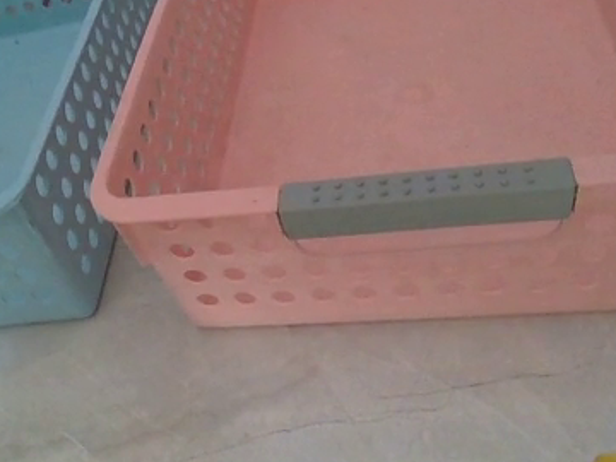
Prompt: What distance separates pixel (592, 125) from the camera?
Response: 30.7 centimetres.

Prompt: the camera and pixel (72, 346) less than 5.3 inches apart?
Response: Nope.

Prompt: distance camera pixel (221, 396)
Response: 25.2 centimetres.

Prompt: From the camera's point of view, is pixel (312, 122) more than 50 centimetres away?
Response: Nope.

